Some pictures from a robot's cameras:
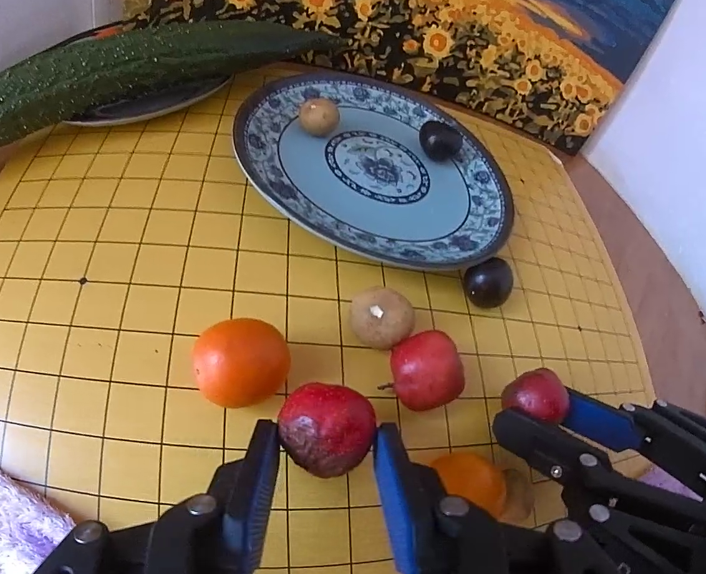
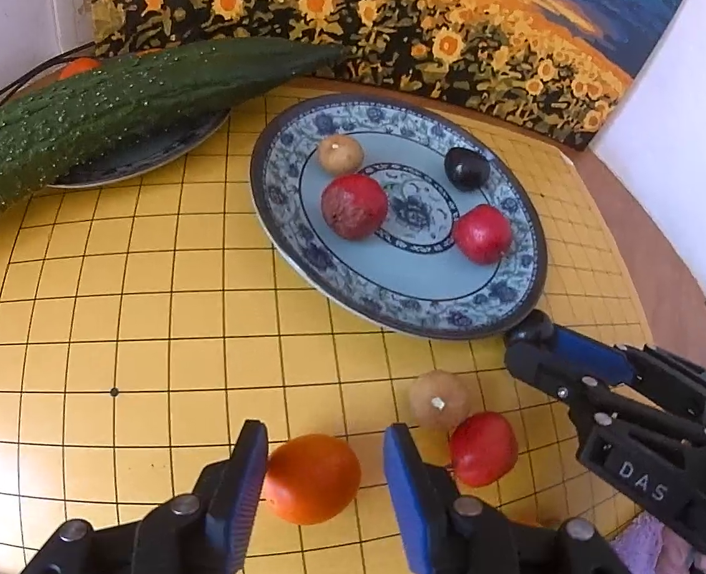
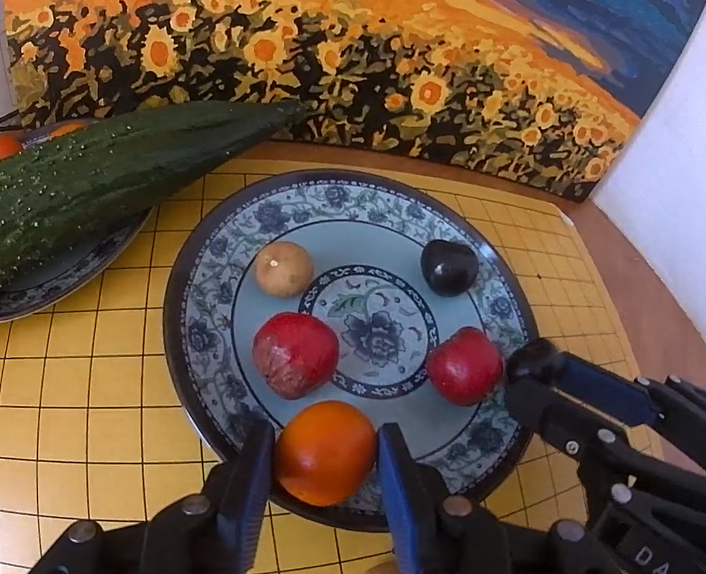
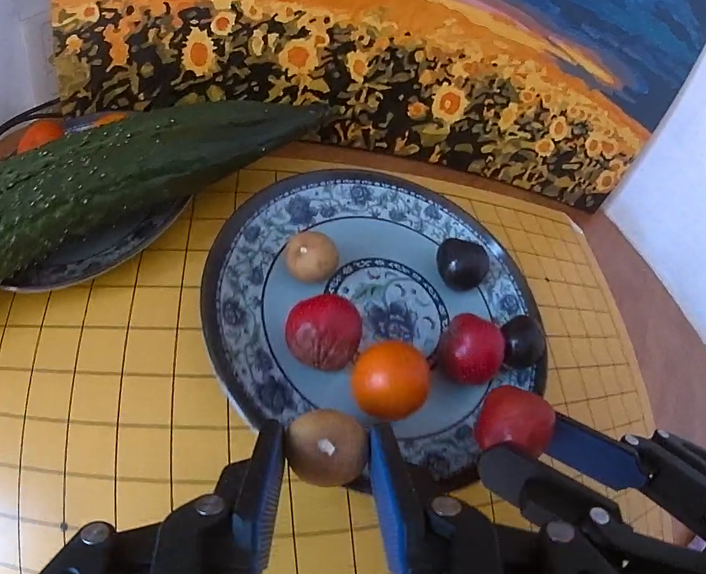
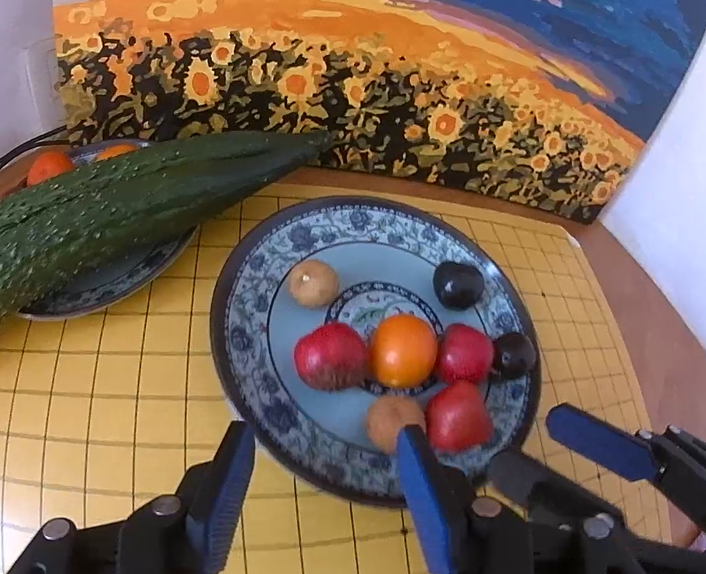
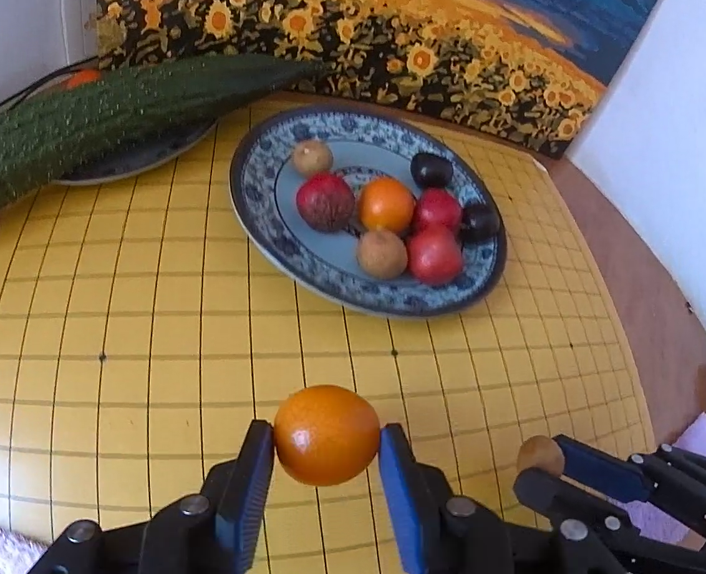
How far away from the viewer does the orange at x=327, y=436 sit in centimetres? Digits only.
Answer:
10.4
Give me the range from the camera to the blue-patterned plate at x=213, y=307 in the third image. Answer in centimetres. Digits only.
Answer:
14.9
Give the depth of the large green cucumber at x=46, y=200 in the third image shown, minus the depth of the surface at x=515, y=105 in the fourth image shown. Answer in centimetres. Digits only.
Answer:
-14.4
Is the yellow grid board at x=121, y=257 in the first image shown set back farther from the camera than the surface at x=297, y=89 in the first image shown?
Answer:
no
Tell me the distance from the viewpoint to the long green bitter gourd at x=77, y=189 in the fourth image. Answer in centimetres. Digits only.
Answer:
12.4
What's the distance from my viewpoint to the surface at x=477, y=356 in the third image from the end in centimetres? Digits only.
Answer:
15.8
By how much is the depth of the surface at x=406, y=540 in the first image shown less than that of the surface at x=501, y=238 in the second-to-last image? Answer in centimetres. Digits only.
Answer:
21.8
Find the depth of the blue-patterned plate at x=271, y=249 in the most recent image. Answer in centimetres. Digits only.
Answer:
18.0
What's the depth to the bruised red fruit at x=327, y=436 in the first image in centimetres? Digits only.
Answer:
10.2
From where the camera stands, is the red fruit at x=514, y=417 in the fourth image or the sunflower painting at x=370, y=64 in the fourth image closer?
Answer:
red fruit
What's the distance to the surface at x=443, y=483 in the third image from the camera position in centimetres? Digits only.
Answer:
8.4
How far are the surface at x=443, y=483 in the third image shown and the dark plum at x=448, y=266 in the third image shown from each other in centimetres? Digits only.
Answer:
11.4
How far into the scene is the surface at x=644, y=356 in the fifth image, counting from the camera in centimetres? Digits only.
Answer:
26.9
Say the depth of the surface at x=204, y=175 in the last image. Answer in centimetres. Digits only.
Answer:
21.8
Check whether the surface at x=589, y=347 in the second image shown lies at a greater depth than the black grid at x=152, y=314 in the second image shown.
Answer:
yes
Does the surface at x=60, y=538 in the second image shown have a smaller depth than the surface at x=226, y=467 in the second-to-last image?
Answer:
yes
